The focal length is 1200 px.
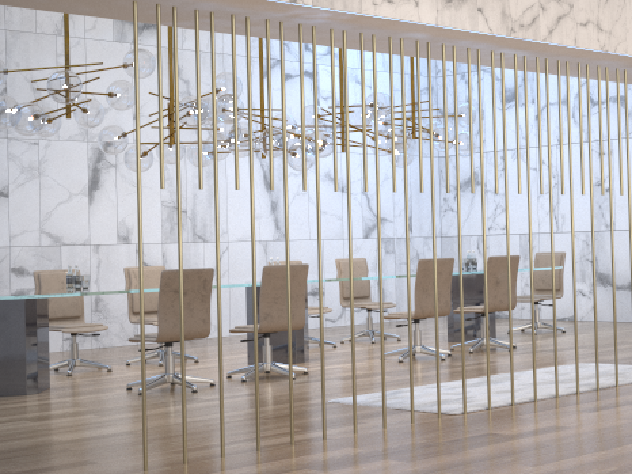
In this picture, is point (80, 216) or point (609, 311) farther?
point (609, 311)

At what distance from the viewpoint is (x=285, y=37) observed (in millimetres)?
7865

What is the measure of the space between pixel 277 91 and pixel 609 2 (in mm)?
8576

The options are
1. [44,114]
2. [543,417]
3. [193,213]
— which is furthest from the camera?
[193,213]

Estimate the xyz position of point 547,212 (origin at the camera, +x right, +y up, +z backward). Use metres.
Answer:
(3.31, 0.35, -17.04)

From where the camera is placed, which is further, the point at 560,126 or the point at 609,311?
the point at 609,311

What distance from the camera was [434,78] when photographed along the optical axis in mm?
18714

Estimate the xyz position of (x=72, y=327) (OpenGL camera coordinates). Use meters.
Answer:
(-2.30, -0.86, -11.84)

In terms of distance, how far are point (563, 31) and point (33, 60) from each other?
8042 millimetres

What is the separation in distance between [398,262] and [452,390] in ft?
29.8

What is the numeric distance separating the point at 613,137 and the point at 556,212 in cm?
144

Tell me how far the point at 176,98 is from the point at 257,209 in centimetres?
993

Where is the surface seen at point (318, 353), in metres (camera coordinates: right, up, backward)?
(0.03, -1.25, -13.01)

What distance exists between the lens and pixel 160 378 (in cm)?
1009

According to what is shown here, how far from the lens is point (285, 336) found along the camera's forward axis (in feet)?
39.4

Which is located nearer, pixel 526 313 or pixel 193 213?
pixel 193 213

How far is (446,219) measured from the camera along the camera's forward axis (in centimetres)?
1862

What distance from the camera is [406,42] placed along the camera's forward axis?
8.11 meters

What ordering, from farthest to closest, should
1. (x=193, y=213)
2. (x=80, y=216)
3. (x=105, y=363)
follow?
(x=193, y=213), (x=80, y=216), (x=105, y=363)

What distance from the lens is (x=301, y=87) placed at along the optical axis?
7.13 m

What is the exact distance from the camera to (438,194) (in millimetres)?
18703

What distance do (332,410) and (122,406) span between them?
1.72 meters

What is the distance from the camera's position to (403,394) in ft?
29.4
